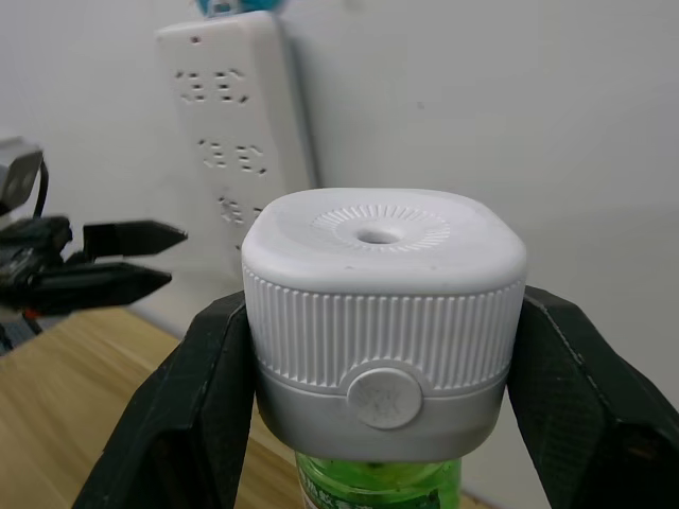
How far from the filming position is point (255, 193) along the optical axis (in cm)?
24.2

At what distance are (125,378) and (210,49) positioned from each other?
0.441 meters

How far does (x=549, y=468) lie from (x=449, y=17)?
0.540 ft

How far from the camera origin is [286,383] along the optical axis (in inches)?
2.95

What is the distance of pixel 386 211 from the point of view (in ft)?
0.334

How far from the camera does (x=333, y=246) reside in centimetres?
7.4

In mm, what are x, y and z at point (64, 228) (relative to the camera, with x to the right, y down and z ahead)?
(-171, -18, 252)

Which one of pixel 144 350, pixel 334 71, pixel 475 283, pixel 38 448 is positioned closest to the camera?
pixel 475 283

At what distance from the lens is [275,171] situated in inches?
8.80

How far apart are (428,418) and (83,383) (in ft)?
1.850

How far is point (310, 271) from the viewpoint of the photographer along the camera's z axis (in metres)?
0.067

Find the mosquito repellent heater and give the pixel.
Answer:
(384, 308)

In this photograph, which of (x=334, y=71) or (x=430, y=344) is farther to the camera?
(x=334, y=71)

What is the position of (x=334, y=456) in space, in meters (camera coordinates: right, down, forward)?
(-0.001, 0.037, 0.077)

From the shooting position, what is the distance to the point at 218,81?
0.212 meters

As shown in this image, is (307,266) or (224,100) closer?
(307,266)

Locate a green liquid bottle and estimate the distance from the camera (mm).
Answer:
(373, 483), 83 mm

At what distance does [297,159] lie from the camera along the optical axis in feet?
0.724

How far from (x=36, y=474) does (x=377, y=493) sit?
1.577 ft
